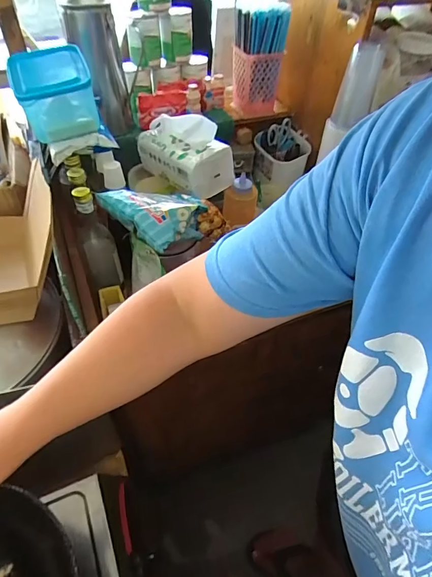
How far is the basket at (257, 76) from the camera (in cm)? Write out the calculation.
Opposite edges: (257, 54), (257, 116)
True span ≈ 15.7 cm
Span in the image = 116 - 54 = 62 px
Focal length ≈ 380 px
Depth = focal length · true span / span in the image = 380 · 15.7 / 62 = 96.2 cm
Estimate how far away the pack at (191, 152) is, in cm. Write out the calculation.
Opposite edges: (138, 155), (232, 155)
True span ≈ 19.1 cm
Span in the image = 232 - 138 = 94 px
Depth = focal length · true span / span in the image = 380 · 19.1 / 94 = 77.2 cm
